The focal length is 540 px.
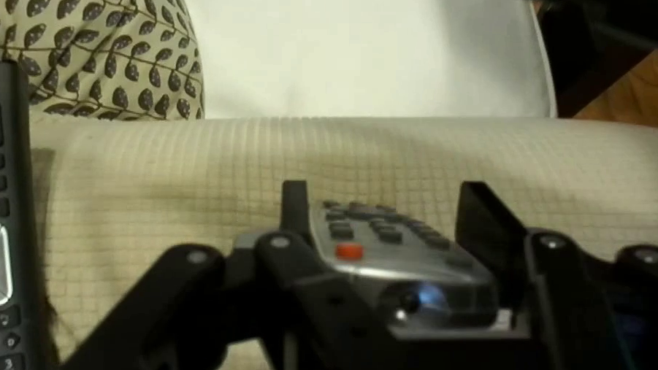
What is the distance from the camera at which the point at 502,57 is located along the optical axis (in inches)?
21.90

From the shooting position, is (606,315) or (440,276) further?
(440,276)

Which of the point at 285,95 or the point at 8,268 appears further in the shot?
the point at 285,95

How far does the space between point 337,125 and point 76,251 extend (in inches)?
6.51

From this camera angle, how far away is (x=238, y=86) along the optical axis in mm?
513

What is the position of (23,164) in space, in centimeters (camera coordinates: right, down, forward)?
(-13.4, -0.9, 22.5)

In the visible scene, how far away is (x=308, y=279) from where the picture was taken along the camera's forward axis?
10.5 cm

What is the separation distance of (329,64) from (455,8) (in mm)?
150

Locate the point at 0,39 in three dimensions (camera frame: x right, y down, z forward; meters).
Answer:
(-0.231, -0.102, 0.355)

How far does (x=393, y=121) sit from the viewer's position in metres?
0.343

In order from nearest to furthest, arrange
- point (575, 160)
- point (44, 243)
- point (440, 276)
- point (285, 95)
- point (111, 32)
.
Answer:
point (440, 276)
point (44, 243)
point (575, 160)
point (111, 32)
point (285, 95)

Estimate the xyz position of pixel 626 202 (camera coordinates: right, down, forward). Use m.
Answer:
(0.157, 0.009, 0.301)

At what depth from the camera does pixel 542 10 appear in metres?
0.634

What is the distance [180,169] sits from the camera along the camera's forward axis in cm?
27.5

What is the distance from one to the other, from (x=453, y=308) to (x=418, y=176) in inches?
6.25

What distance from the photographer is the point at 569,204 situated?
11.62 inches

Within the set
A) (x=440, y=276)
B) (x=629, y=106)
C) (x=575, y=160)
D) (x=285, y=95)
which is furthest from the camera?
(x=629, y=106)

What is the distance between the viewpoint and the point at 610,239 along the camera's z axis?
0.944ft

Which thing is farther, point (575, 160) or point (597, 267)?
point (575, 160)

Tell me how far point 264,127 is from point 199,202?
7.6cm

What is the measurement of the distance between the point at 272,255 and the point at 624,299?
7.6 cm

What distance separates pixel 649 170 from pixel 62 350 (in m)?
0.320

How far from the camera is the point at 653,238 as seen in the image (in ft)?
0.960
